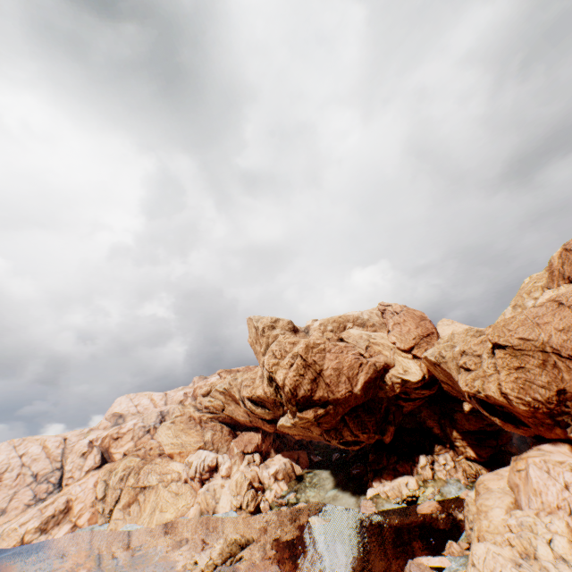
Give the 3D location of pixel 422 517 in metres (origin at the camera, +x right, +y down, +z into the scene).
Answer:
(23.20, 39.33, 48.69)

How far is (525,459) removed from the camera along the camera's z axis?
30.7 meters

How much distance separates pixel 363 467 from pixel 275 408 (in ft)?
83.4

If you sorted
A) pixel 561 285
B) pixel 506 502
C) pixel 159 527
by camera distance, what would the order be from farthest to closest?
pixel 159 527, pixel 561 285, pixel 506 502

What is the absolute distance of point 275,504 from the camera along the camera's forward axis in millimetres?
67688

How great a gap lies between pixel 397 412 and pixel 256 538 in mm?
36461

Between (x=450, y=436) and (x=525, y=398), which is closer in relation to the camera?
(x=525, y=398)

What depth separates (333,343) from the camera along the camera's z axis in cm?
6006

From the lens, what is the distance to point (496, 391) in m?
34.9

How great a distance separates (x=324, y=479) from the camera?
73625mm

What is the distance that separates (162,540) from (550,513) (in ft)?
224

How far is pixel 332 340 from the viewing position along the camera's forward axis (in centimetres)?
6738

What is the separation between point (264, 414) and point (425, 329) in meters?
46.1

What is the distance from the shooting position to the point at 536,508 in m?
27.1

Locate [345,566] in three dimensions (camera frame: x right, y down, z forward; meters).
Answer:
(7.90, 37.26, 38.03)

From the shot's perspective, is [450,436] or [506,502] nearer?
[506,502]

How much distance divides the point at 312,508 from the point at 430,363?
41.1m

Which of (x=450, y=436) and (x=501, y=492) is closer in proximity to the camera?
(x=501, y=492)

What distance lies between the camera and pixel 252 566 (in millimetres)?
42375

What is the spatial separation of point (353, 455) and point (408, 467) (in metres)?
20.1

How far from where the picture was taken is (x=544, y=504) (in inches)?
1062

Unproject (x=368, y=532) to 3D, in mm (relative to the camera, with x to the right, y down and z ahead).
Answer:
(13469, 40114, 46594)

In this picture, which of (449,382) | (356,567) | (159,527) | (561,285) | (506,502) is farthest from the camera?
(159,527)
